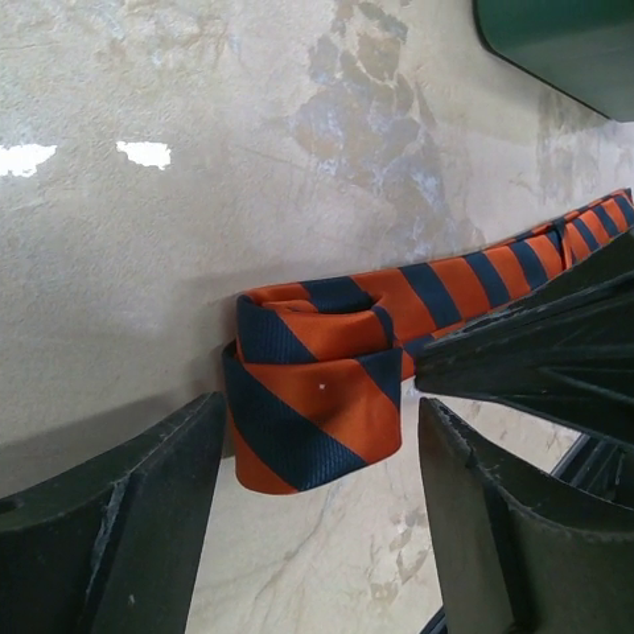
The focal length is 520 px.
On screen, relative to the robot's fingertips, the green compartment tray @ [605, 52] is higher.
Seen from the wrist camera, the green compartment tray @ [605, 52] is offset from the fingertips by 14.9 cm to the right.
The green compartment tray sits 27.6 cm from the camera.
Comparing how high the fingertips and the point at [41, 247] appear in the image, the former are lower.
